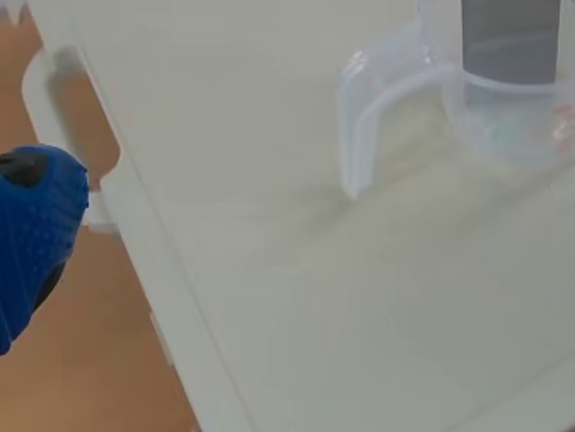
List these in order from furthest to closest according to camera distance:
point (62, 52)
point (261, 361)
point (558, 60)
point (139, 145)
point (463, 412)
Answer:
point (62, 52)
point (139, 145)
point (558, 60)
point (261, 361)
point (463, 412)

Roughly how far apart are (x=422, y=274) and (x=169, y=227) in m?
0.127

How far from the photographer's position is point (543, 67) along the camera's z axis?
1.046 ft

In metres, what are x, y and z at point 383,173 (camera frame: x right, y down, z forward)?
(0.047, -0.022, 0.333)

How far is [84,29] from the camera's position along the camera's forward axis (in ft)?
1.361

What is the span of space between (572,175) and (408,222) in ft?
0.259

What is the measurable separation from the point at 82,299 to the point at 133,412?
0.363 feet

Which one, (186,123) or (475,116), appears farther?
(186,123)

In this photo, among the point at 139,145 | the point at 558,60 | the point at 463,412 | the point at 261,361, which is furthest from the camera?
the point at 139,145

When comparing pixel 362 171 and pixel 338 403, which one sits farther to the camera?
pixel 362 171

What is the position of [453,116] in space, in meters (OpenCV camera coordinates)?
(0.082, -0.049, 0.330)

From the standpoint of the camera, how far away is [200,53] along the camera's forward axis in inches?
15.32

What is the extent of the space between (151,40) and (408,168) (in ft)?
0.588

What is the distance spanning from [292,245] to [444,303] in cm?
7.6

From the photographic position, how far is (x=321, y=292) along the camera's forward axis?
0.314 meters

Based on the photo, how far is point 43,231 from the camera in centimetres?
10.3

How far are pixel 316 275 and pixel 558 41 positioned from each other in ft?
0.571

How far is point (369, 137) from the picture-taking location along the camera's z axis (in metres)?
0.295

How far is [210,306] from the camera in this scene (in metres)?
0.321

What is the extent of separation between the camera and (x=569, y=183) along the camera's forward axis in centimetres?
31.0

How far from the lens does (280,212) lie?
335 mm

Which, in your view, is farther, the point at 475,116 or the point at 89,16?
the point at 89,16

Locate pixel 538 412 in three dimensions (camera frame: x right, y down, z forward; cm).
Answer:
(10.1, 7.8, 27.6)
